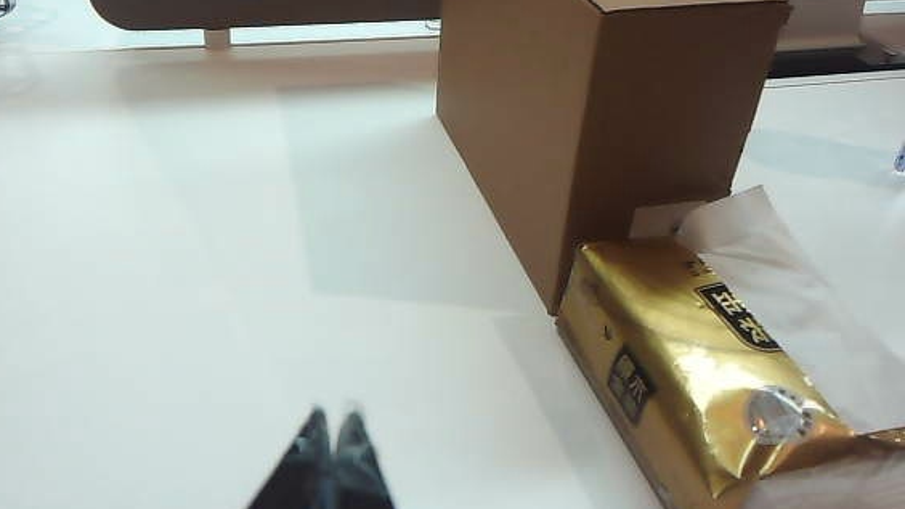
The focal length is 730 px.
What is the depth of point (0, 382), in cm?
33.3
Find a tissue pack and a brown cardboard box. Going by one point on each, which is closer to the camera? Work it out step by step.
Tissue pack: pixel (721, 419), depth: about 27.1 cm
Brown cardboard box: pixel (607, 53), depth: about 31.5 cm
Depths: 27.1 < 31.5
Answer: tissue pack
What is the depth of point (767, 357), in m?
0.286
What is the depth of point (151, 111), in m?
0.560
